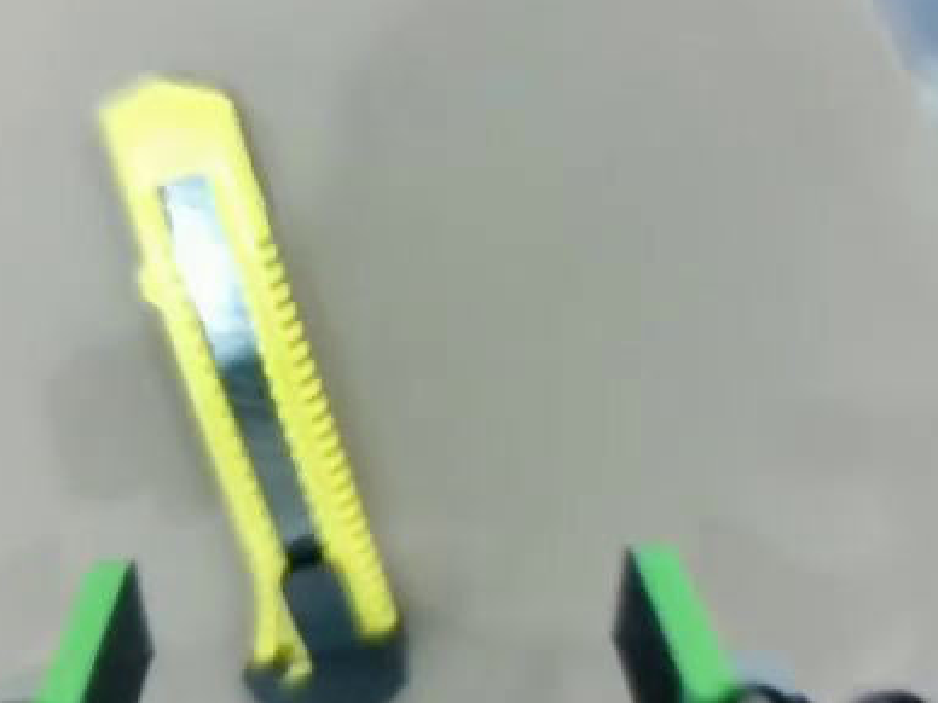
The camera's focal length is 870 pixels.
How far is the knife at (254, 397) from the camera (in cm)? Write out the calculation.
True span ≈ 2.6 cm
Edge pixels: (191, 415), (320, 380)
Span in the image = √((320 − 191)² + (415 − 380)²) = 134 px
Distance = focal length × true span ÷ span in the image = 870 × 2.6 ÷ 134 = 16.9 cm
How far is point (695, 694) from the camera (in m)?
0.097
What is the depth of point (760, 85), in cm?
15.5
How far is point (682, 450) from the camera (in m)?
0.179
